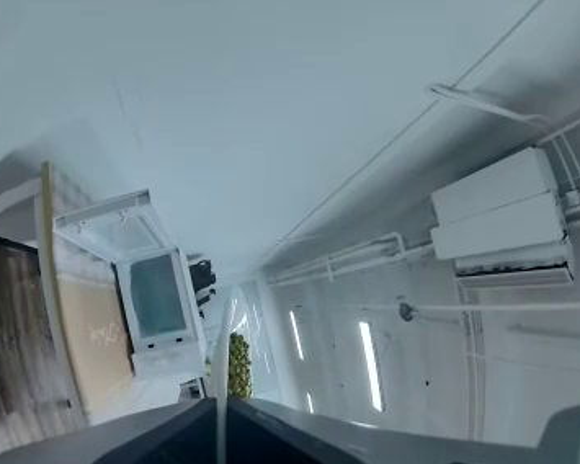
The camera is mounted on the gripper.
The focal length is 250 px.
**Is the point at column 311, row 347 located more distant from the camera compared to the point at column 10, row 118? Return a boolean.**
True

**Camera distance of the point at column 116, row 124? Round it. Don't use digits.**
Fifty-eight centimetres

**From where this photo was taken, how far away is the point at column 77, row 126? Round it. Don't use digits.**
Fifty centimetres

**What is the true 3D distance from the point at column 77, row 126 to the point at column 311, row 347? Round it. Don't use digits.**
Six hundred thirty-nine centimetres

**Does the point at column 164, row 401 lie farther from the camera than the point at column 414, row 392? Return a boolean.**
False

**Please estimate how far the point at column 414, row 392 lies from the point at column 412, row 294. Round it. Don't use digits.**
One hundred forty-seven centimetres

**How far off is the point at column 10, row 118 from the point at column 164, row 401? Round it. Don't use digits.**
One hundred twenty centimetres

